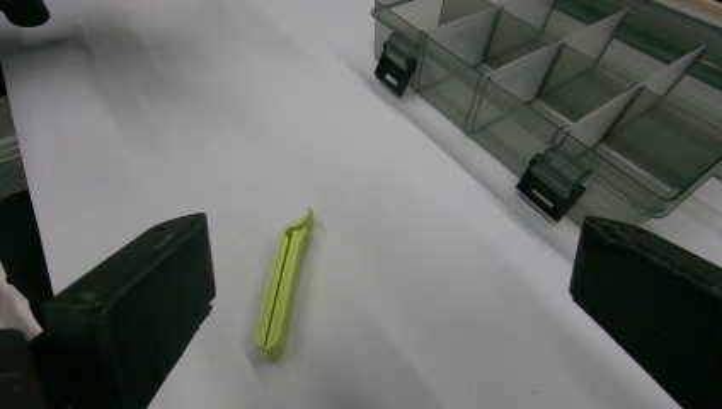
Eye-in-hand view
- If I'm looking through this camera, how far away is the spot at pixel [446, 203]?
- 19.3 cm
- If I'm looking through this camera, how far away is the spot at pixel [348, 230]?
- 18.2 cm
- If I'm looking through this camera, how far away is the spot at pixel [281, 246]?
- 16.4 cm
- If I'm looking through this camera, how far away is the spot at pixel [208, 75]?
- 25.4 cm
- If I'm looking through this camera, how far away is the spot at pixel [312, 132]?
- 22.2 cm
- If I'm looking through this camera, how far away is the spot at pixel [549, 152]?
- 17.0 cm
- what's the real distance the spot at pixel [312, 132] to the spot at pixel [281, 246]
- 8.5 cm
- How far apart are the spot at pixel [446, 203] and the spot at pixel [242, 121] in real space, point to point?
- 13.2 cm
